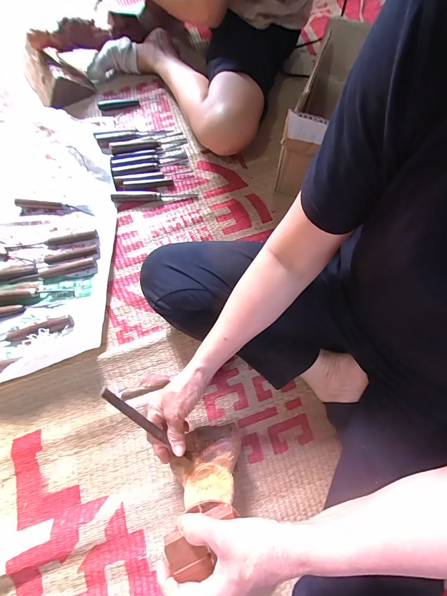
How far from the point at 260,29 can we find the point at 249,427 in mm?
824

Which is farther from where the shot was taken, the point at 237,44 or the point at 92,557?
the point at 237,44

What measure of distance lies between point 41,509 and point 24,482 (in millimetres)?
50

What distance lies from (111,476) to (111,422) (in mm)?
84

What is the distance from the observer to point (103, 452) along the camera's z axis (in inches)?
17.93

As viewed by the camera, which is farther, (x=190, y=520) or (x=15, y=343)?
(x=15, y=343)

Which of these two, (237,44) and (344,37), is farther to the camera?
(237,44)

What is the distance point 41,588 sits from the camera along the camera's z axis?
393mm

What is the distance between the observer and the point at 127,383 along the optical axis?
0.491 meters

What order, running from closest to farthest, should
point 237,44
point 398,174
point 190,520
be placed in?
point 398,174 → point 190,520 → point 237,44

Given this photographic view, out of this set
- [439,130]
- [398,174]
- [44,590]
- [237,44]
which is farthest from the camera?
[237,44]

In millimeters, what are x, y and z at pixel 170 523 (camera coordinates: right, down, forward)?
(-82, 353, 424)

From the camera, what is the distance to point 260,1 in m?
0.560

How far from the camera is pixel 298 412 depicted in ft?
1.558

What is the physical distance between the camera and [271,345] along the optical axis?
436 mm

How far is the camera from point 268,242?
35.2 centimetres

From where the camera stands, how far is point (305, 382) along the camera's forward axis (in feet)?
1.590

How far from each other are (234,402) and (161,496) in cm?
18.2

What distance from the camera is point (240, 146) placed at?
0.577m

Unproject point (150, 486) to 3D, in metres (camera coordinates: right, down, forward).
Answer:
(-0.117, 0.305, 0.439)

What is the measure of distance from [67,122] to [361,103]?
687 millimetres

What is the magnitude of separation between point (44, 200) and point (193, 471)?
1.982ft

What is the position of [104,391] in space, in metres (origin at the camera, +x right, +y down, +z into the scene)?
(-0.157, 0.123, 0.358)
